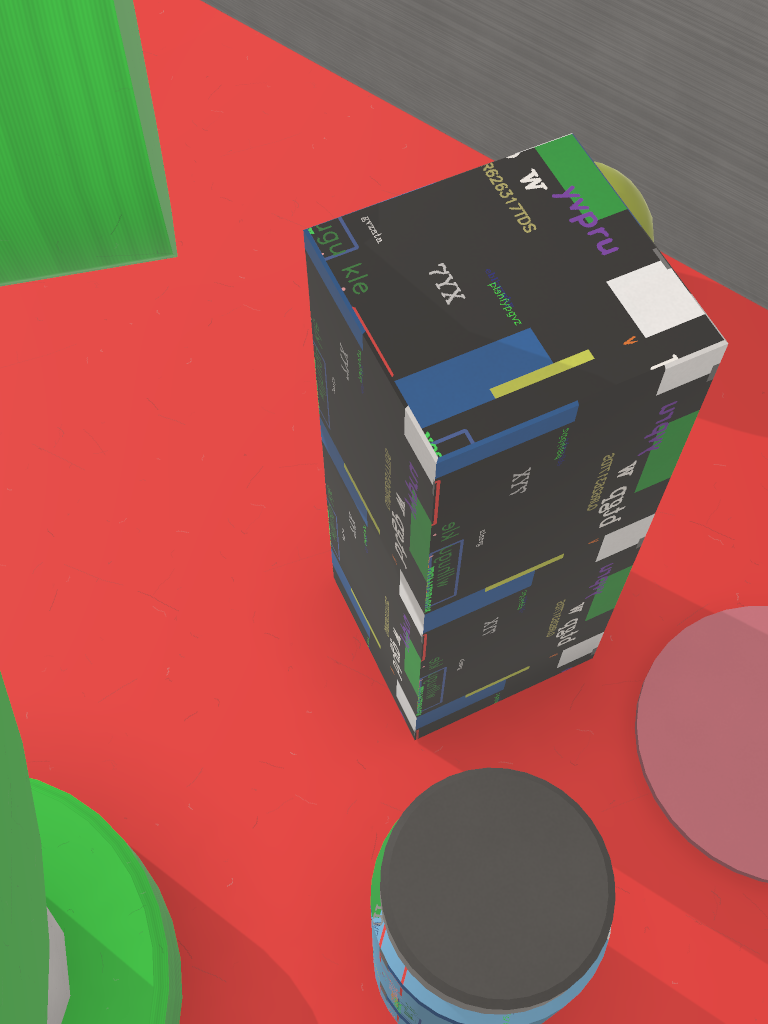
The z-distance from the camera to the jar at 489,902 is 27.8 cm.
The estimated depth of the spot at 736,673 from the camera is 43.9 cm.
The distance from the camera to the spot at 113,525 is 47.1 cm.
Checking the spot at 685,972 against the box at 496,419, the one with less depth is the box at 496,419.
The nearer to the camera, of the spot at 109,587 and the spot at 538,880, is the spot at 538,880.
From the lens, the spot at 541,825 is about 28.7 cm away.
